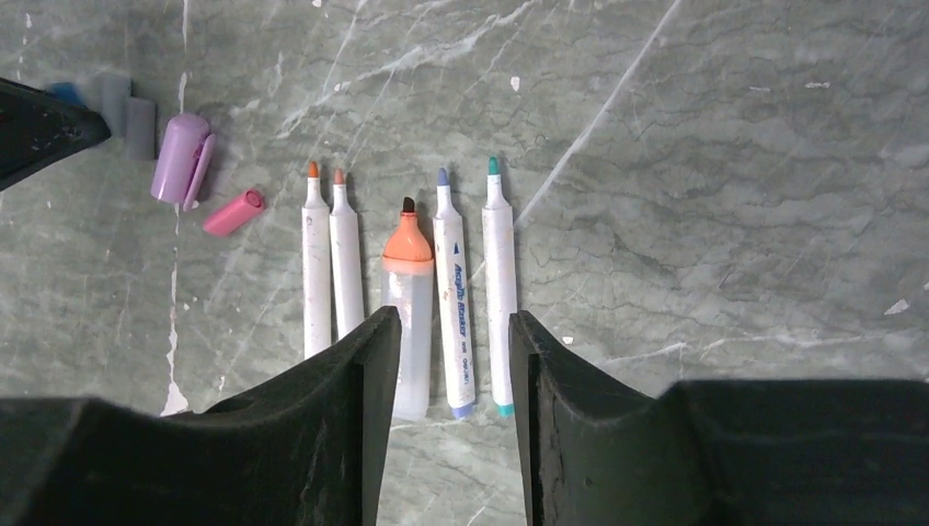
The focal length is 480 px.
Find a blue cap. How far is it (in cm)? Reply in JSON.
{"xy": [462, 411], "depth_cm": 21.9}
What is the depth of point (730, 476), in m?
0.03
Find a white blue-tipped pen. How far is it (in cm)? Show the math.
Position in the image: (446, 221)
Edge pixels: (443, 169), (462, 418)
Apparent span = sqrt((462 - 443)**2 + (418 - 169)**2) = 250 px
True span ~ 11.3 cm
Distance from the camera = focal length * true span / apparent span = 480 * 11.3 / 250 = 21.7 cm
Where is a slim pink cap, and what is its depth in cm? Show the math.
Position in the image: (247, 205)
Edge pixels: (207, 232), (261, 196)
Apparent span = sqrt((261 - 207)**2 + (232 - 196)**2) = 65 px
True span ~ 3.3 cm
Distance from the camera = focal length * true span / apparent span = 480 * 3.3 / 65 = 24.4 cm
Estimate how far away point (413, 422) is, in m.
0.24
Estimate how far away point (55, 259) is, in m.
0.28
